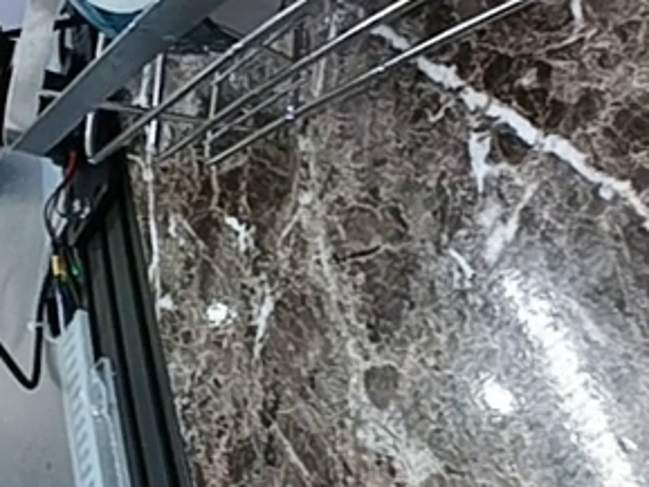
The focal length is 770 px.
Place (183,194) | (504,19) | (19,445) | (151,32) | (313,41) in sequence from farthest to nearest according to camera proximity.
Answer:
(19,445) > (183,194) > (313,41) > (504,19) > (151,32)

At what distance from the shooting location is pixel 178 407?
363 millimetres

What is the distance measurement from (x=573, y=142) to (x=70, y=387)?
1.223 feet

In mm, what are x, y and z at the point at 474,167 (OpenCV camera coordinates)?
(48, -24, 241)

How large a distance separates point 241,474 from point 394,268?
11.6 cm

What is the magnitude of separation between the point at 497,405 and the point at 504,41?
0.115m

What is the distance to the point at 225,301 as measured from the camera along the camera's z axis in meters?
0.346

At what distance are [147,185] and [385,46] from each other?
202 mm

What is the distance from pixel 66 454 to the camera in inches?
18.11

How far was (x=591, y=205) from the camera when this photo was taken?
205mm

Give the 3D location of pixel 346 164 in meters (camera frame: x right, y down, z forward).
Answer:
(0.009, -0.030, 0.295)

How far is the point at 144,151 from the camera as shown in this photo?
0.453 meters

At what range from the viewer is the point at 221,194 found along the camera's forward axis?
0.367 meters

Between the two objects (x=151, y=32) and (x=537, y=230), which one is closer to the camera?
(x=151, y=32)

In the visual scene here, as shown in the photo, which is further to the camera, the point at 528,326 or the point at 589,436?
the point at 528,326

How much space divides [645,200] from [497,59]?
0.249 ft

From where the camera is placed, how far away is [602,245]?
0.199m

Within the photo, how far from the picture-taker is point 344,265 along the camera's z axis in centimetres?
28.5

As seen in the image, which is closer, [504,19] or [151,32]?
[151,32]

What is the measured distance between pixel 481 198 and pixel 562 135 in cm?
3.4

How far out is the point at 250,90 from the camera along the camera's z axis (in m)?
0.358

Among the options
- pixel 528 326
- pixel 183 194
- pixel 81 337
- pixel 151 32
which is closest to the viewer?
pixel 151 32

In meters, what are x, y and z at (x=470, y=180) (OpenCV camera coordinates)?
(0.047, -0.020, 0.242)
